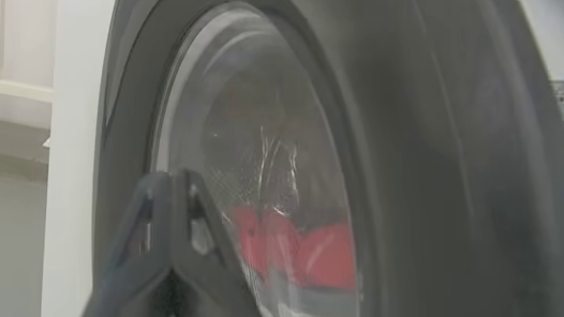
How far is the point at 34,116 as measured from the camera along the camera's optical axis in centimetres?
156.5

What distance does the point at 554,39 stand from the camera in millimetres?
480

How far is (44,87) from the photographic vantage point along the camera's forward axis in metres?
1.439

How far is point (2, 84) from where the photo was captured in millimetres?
1418

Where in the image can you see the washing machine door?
[449,155]

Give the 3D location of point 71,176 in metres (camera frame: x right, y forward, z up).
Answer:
(-0.219, 0.520, -0.020)

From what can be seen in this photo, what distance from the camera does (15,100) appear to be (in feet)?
5.063

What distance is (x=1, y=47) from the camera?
137.7 centimetres

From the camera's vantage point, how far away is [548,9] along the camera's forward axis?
1.554 ft

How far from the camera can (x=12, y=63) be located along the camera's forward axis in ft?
4.642
